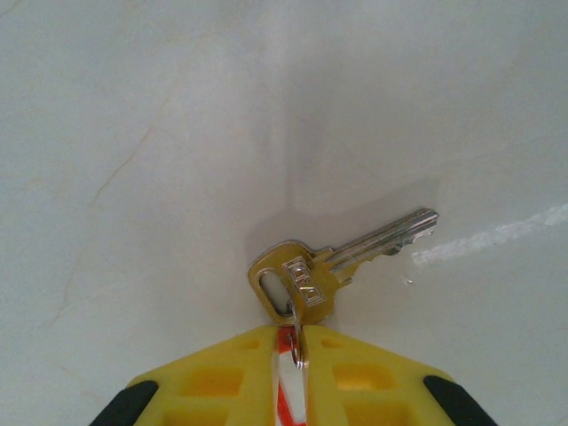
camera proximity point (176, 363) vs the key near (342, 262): Point (176, 363)
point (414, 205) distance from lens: 8.9 cm
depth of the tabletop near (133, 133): 9.1 cm
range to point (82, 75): 8.8 cm
